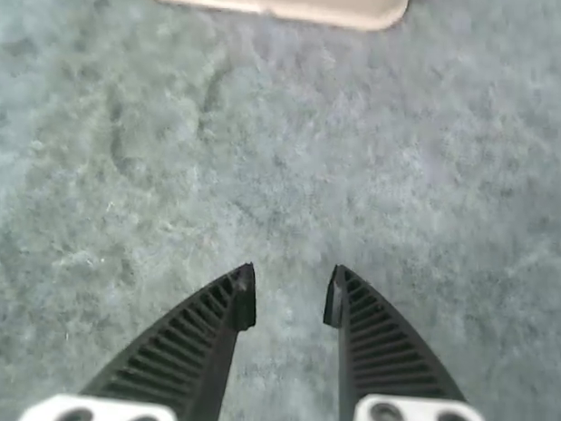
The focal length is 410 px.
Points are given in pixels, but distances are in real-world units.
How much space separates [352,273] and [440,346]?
6.9cm

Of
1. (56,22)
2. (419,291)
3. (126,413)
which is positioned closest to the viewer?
(126,413)

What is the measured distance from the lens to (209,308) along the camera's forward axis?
0.109 metres

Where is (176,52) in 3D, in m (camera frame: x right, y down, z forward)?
(-0.052, -0.080, 0.207)

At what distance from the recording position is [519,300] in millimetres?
169

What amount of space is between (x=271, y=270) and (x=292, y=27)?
0.120 metres

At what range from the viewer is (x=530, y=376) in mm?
162

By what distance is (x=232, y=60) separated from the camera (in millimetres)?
203

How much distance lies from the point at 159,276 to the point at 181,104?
83mm

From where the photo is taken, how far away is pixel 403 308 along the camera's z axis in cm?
17.1

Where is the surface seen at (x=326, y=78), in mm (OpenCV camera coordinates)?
(22, -63, 197)

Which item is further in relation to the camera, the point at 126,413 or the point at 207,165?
the point at 207,165

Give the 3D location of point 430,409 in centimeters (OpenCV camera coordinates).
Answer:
(2.7, 3.6, 7.5)

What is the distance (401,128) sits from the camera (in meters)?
0.188

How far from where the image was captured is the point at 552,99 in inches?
7.31

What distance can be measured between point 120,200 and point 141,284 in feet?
0.134

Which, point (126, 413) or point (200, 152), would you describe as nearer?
point (126, 413)

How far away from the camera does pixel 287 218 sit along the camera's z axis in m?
0.183

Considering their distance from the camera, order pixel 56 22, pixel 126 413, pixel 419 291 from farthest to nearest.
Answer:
1. pixel 56 22
2. pixel 419 291
3. pixel 126 413

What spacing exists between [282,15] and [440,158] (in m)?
0.104

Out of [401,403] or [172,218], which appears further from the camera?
[172,218]

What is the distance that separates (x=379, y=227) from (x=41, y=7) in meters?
0.213

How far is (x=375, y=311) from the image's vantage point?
0.361 feet
